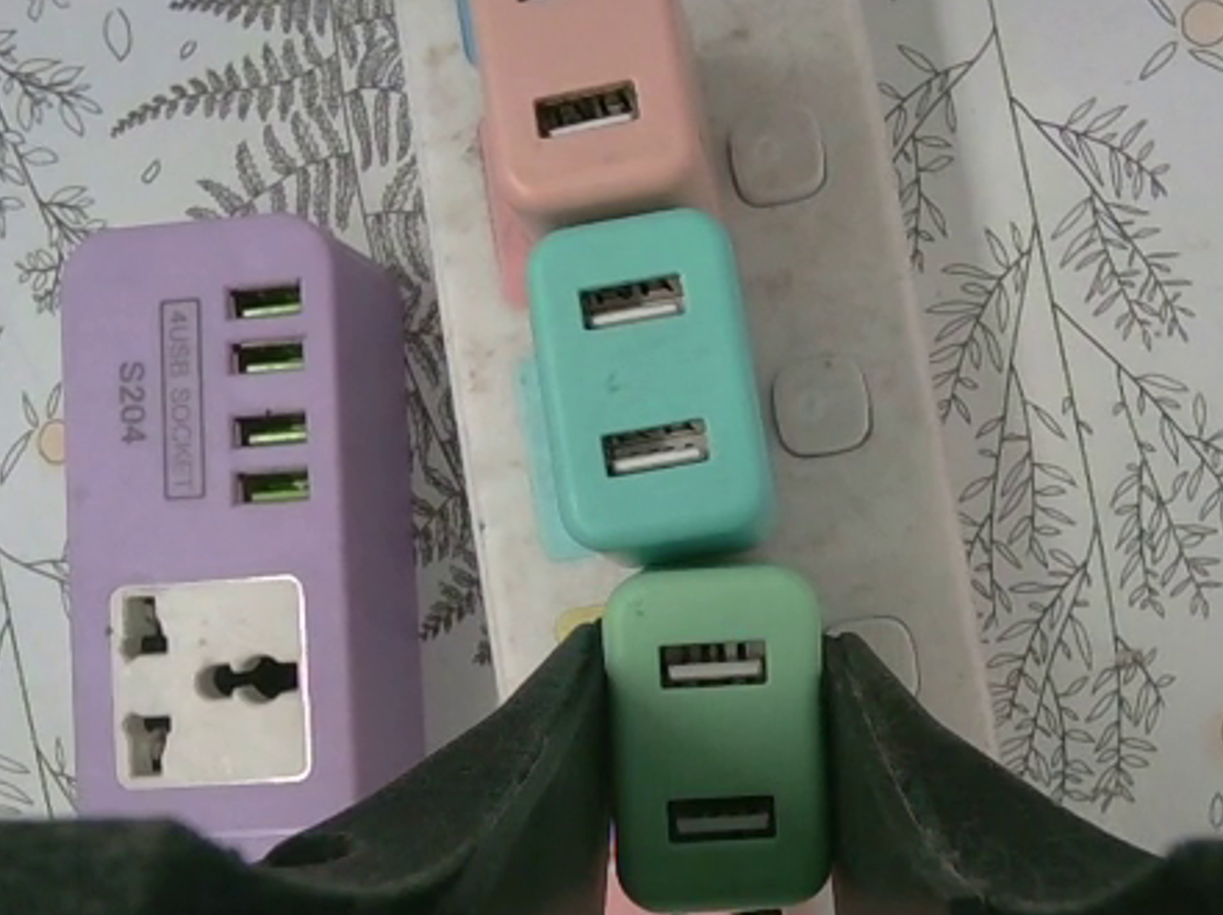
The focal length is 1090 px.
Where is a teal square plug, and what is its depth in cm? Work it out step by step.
Location: (647, 381)
Edge pixels: (611, 219), (668, 558)
Size in the image = sqrt((668 - 611)^2 + (558 - 219)^2) = 344 px
Actual size: about 4.2 cm
Distance = focal length * actual size / size in the image = 1090 * 4.2 / 344 = 13.3 cm
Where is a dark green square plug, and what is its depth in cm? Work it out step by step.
Location: (716, 741)
Edge pixels: (709, 570), (725, 910)
Size in the image = sqrt((725 - 709)^2 + (910 - 570)^2) = 340 px
Actual size: about 3.9 cm
Distance = focal length * actual size / size in the image = 1090 * 3.9 / 340 = 12.5 cm
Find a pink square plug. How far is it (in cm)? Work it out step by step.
Location: (586, 48)
Edge pixels: (485, 114), (691, 73)
Size in the image = sqrt((691 - 485)^2 + (114 - 73)^2) = 210 px
Actual size: about 2.6 cm
Distance = focal length * actual size / size in the image = 1090 * 2.6 / 210 = 13.5 cm
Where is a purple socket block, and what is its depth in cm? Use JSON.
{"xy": [231, 561], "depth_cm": 18.0}
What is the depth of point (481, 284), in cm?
17.9
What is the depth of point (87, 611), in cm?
18.1
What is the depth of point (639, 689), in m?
0.125
